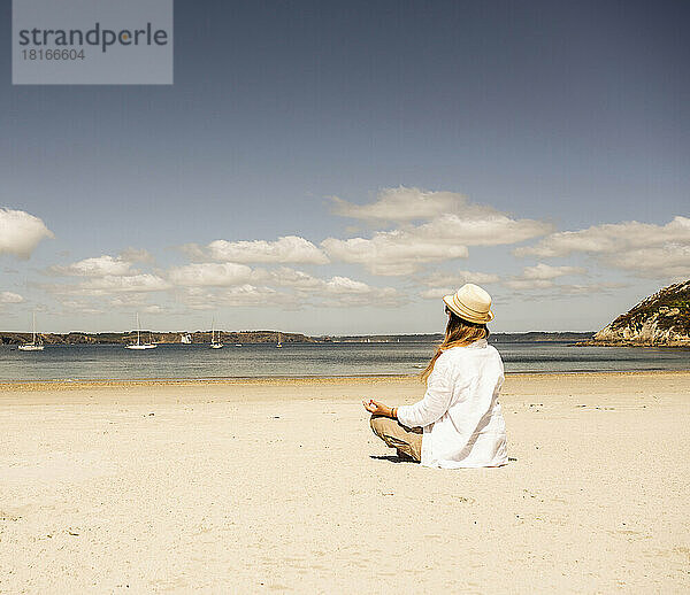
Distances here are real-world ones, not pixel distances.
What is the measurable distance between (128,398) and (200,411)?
6887mm

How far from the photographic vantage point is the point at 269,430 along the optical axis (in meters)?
11.3

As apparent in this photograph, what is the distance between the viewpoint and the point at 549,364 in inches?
2306

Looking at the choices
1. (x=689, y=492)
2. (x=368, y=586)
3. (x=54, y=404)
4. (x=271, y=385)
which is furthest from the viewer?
(x=271, y=385)

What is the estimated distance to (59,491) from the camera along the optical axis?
6480mm

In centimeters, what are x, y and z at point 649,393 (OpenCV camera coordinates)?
(927, 293, 2047)

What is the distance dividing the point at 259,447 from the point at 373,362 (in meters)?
60.2

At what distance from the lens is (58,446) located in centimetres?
939

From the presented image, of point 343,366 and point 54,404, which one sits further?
point 343,366

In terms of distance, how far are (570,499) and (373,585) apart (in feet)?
8.72

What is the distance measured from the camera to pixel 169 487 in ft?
21.6

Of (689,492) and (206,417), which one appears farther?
(206,417)

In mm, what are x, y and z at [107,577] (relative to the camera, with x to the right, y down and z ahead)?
(-1477, 1742, 4176)

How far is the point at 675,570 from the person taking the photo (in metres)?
4.21

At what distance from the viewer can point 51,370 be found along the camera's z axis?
53.9m

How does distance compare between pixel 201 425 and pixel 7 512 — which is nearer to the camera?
pixel 7 512

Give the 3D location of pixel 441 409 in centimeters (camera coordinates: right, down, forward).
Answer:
(93, 108, 648)

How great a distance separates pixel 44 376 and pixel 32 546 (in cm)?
4400

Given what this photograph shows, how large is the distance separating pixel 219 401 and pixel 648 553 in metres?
15.9

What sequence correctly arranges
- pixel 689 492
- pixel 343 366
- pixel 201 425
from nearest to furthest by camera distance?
pixel 689 492
pixel 201 425
pixel 343 366

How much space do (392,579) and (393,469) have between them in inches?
119

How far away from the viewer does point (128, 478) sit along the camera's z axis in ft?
23.1

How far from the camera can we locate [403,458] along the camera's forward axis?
7688mm
